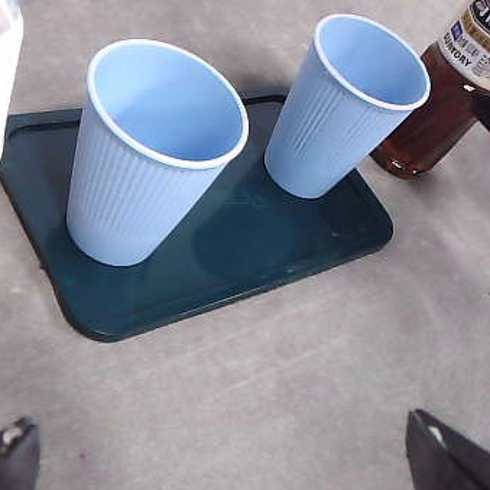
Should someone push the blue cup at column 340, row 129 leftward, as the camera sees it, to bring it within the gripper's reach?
yes
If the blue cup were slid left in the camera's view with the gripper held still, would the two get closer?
yes
